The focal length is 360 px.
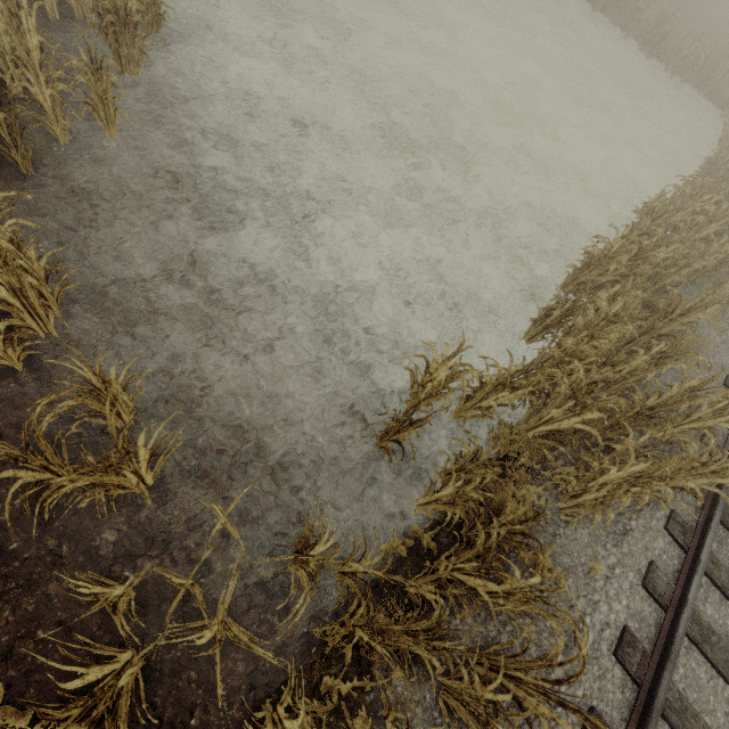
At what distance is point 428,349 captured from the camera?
641 cm

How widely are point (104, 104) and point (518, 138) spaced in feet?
36.2

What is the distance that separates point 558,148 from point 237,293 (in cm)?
1229

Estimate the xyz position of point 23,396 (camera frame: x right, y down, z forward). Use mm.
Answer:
(-3795, 361, 4055)

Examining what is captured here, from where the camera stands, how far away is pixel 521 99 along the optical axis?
12844 mm

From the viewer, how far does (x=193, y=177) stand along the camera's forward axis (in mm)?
6223

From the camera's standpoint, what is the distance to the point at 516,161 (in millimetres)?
10695

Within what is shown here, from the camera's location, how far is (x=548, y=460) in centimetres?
570

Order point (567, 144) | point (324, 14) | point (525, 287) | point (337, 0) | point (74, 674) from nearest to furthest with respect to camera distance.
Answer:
point (74, 674), point (525, 287), point (324, 14), point (337, 0), point (567, 144)

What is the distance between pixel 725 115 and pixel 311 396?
28.2 meters

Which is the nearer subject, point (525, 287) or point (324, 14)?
point (525, 287)

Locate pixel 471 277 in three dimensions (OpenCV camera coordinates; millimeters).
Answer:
(2237, -1830, 7656)

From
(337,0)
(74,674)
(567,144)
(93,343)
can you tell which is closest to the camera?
(74,674)

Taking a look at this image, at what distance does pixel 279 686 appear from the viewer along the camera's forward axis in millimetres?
3717

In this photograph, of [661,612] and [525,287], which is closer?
[661,612]

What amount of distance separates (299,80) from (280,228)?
4.75 m

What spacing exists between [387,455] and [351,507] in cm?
83

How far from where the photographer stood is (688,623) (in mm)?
4727

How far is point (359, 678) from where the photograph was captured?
383 centimetres

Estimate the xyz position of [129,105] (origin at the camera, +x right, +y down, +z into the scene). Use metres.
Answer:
(-4.12, -4.54, 6.38)

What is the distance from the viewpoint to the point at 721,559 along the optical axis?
215 inches

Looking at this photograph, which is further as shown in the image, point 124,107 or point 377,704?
point 124,107

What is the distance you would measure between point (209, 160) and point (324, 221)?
2.26m
